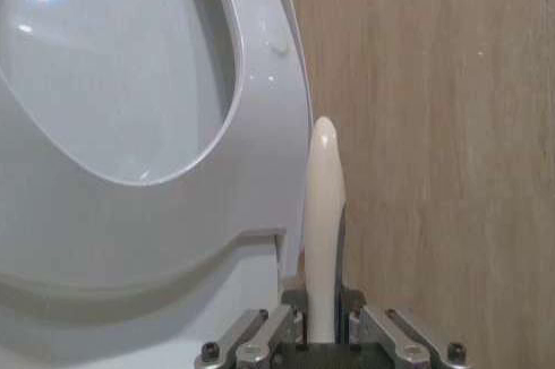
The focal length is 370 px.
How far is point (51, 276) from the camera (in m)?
0.260
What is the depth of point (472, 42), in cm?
59.4
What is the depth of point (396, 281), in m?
0.677
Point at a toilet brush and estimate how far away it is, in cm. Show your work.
Pixel: (324, 216)
Opposite edges: (304, 229), (341, 231)
Size in pixels = √((341 - 304)² + (231 - 229)²) = 37 px
Actual size ≈ 1.9 cm
Depth = focal length × actual size / size in pixels = 370 × 1.9 / 37 = 19.0 cm
